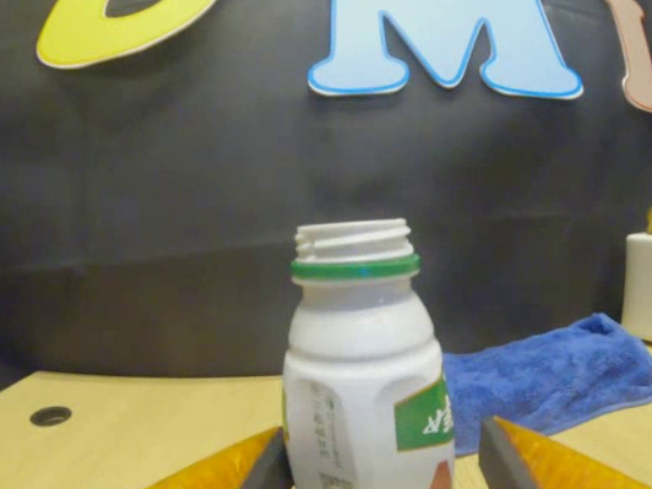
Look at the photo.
The distance from the camera to the spot at (560, 126) is 17.6 in.
The spot at (358, 242) is at a depth of 4.2 in.
From the viewpoint of this photo, the spot at (409, 135) is 17.5 in away.
Along the camera's viewing axis, the spot at (432, 440) is 4.1 in out.
The spot at (438, 412) is at a depth of 4.2 in.
